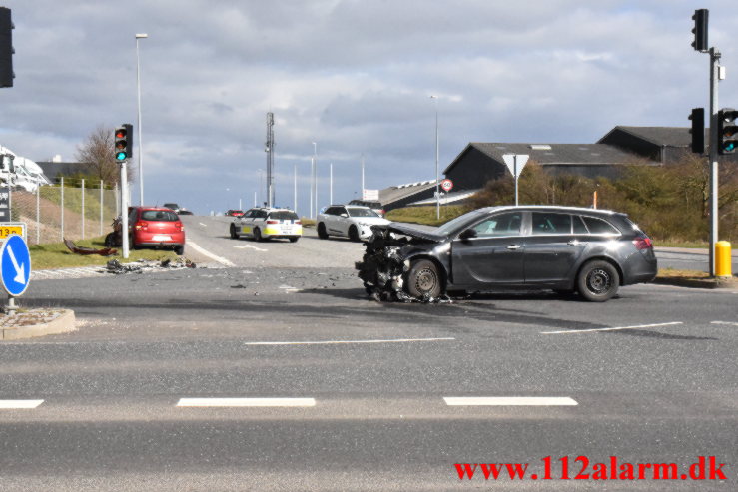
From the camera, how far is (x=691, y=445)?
5.00m

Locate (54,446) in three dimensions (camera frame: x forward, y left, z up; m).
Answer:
(4.92, 1.88, -1.20)

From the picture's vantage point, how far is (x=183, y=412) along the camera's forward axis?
228 inches

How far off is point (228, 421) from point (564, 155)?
75.7 metres

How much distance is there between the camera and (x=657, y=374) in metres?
7.35

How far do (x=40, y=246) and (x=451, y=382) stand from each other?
22415mm

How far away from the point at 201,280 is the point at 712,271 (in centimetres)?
1091

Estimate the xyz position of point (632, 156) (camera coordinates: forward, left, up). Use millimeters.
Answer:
(75000, -24082, 8210)

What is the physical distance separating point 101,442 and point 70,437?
0.26 meters

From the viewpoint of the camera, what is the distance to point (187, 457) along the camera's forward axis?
15.4 feet

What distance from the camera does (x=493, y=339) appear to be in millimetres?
9508

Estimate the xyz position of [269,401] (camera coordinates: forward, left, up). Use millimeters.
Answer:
(6129, 745, -1163)

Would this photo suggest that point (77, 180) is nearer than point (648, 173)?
No

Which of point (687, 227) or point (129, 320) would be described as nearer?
point (129, 320)

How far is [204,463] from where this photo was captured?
15.0 ft

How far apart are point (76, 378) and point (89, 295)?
783cm

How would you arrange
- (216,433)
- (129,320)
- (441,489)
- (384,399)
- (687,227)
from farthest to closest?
(687,227) → (129,320) → (384,399) → (216,433) → (441,489)

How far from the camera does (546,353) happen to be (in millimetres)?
8500

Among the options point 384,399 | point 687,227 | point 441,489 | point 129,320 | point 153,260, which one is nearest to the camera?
point 441,489

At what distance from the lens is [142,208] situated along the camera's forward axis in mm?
27531

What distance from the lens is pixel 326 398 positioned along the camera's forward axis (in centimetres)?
627

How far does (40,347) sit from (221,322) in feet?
8.88

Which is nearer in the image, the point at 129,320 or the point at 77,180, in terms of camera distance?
the point at 129,320
